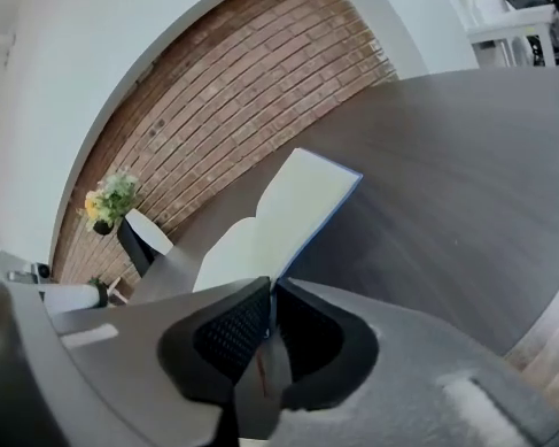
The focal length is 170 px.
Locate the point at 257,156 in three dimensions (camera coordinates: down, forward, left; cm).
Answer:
(-29.7, 73.8, 9.8)

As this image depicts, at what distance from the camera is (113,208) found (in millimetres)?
445

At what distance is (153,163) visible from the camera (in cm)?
71.3

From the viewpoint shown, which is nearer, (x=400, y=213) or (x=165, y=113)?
(x=400, y=213)

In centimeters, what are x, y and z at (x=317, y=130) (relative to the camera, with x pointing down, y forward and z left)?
(-31.4, 53.4, -13.3)

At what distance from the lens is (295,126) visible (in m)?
0.677

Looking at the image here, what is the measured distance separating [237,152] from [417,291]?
2.536ft

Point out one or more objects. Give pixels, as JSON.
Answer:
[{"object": "notebook", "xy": [278, 216]}]

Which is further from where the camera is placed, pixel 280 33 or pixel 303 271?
pixel 280 33

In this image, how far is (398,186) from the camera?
0.165 m

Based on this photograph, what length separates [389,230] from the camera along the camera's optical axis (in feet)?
0.467

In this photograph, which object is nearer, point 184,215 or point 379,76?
point 379,76

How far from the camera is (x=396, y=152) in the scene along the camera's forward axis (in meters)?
0.201

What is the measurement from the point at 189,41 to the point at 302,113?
0.591m

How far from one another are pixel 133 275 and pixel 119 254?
217 mm

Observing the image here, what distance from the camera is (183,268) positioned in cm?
39.0

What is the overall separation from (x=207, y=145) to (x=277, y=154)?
0.334 meters

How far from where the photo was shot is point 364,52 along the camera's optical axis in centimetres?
50.2
